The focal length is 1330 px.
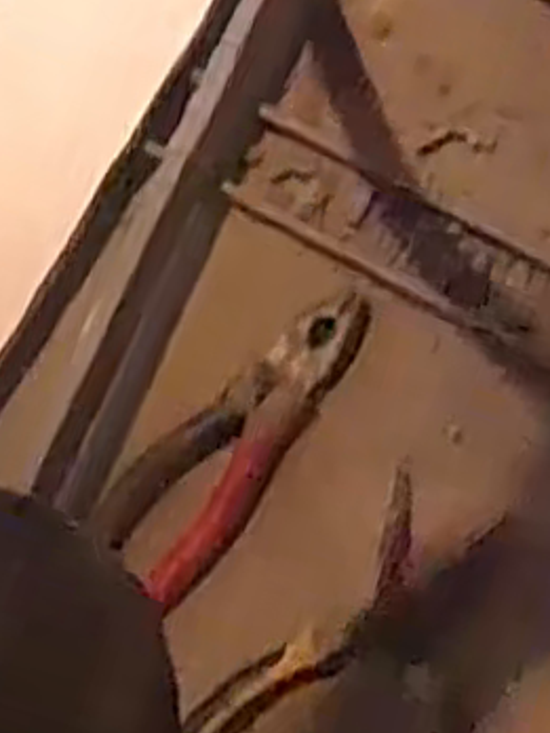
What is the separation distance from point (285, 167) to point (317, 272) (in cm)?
5.7

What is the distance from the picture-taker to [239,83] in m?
0.672

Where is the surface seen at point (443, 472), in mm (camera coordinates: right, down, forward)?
(82, 51, 651)

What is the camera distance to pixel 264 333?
66.6 cm

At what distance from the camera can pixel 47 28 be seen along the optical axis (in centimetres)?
60.6

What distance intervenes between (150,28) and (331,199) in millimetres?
125

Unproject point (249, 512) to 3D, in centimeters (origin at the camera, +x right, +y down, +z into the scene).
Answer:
(-1.2, 7.0, 65.5)

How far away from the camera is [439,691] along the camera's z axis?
63.0cm

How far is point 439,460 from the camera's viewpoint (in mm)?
652

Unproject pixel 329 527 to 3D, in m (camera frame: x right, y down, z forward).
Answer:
(0.026, 0.076, 0.646)

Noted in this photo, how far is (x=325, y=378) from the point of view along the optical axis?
665 millimetres

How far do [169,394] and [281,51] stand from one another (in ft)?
0.611

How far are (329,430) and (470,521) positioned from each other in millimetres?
80

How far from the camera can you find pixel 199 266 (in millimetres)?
673

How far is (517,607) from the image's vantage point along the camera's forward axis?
0.641 meters

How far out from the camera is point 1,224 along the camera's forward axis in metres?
0.624

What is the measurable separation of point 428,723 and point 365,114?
0.299 metres

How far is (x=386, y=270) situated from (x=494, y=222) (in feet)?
0.197
